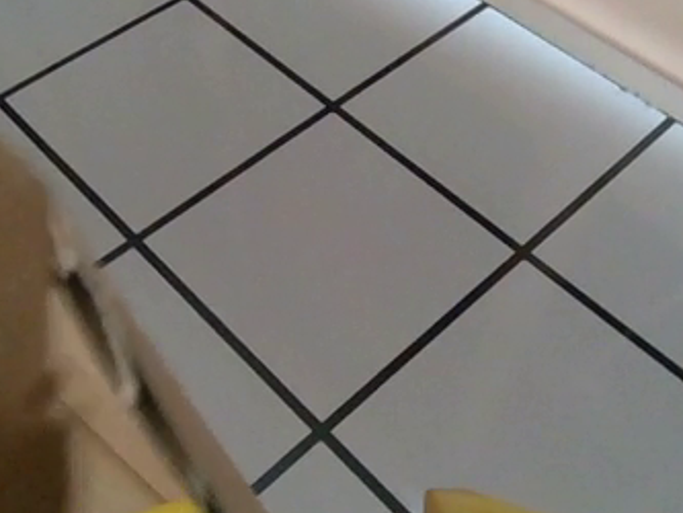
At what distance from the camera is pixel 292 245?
294 mm

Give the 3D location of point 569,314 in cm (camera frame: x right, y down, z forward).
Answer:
(7.8, 2.0, 28.1)

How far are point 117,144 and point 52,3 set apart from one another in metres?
0.10

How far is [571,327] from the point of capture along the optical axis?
27.8 cm

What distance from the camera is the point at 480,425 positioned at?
257mm

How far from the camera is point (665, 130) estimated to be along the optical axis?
33.2cm

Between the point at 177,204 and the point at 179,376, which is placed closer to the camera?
the point at 179,376

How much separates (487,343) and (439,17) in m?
0.17

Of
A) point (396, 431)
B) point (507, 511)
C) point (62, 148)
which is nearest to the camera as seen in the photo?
point (507, 511)

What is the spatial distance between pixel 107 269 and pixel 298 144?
0.09 meters

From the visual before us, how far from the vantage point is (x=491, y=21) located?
0.37 metres

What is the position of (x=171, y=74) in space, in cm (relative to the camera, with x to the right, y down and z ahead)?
(-7.3, -7.8, 34.3)

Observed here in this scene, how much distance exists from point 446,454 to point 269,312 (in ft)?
0.25

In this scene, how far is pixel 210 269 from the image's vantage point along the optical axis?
0.942 feet

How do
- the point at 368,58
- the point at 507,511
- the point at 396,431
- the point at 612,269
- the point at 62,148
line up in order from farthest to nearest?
the point at 368,58 → the point at 62,148 → the point at 612,269 → the point at 396,431 → the point at 507,511

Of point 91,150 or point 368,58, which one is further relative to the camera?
point 368,58

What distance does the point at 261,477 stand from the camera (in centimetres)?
24.6

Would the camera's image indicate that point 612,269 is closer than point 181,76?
Yes

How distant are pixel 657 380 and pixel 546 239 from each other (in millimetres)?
63

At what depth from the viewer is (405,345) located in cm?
27.2

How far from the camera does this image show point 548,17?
37.2 centimetres

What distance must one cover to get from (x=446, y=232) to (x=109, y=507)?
14.8 cm

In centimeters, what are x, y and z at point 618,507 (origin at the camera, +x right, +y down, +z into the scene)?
(8.2, 7.4, 24.4)
